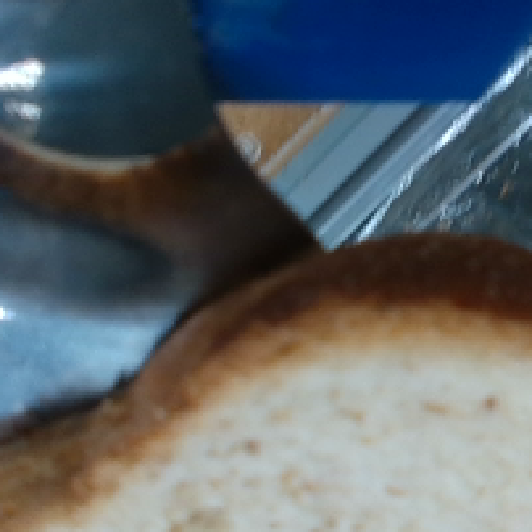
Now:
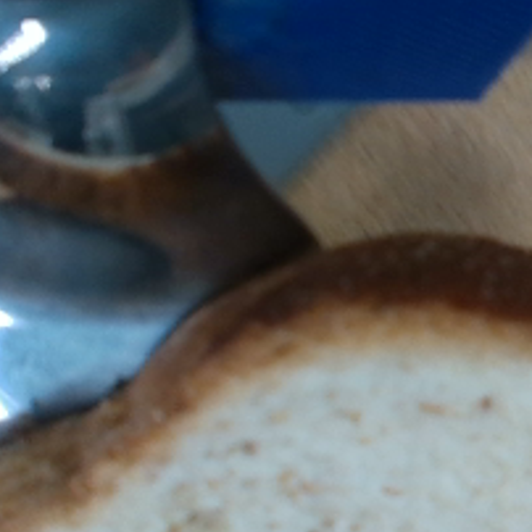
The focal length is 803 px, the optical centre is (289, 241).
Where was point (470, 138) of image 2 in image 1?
out of view
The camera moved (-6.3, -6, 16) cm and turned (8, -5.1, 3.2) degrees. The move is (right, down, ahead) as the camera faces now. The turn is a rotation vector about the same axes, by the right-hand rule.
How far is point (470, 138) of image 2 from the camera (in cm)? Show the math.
Match in image 1: out of view, so can't triangulate
Depth by eye ≈ 22.2 cm
